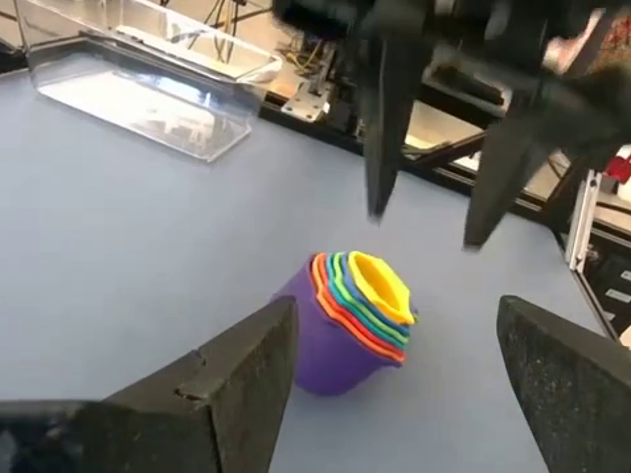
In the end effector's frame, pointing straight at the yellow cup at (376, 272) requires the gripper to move down.
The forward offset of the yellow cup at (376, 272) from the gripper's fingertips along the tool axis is 14 centimeters.
